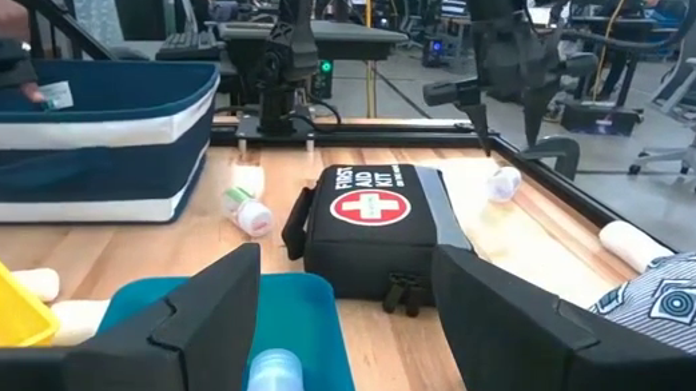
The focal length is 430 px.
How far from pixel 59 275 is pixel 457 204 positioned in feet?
1.40

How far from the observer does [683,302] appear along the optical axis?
0.21 metres

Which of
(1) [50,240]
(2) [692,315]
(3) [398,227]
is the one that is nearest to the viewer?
(2) [692,315]

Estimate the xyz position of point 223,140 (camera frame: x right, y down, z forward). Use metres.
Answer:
(-0.199, -0.088, 0.679)

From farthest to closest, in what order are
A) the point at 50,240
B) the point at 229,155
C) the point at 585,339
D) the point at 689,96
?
the point at 689,96 → the point at 229,155 → the point at 50,240 → the point at 585,339

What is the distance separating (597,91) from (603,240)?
13.268 ft

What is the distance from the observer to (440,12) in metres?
5.22

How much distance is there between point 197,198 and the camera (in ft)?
1.65

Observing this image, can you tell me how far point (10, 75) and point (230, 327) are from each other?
18.90 inches

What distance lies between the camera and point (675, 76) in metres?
2.85

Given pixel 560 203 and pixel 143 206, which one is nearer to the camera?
pixel 143 206

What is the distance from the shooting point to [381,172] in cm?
44.5

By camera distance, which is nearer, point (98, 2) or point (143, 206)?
point (143, 206)

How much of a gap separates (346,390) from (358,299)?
0.502 feet

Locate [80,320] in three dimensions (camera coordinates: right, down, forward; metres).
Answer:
(-0.183, 0.086, 0.283)

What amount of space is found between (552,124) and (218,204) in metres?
3.84

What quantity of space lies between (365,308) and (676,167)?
374.4cm

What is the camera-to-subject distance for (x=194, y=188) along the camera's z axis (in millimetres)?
523

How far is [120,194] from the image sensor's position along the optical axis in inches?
15.97

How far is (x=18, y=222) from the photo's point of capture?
0.41 metres

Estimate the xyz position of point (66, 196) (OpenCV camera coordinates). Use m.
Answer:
(-0.273, 0.001, 0.398)

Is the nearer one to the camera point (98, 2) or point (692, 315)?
point (692, 315)

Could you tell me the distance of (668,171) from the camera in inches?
126.44
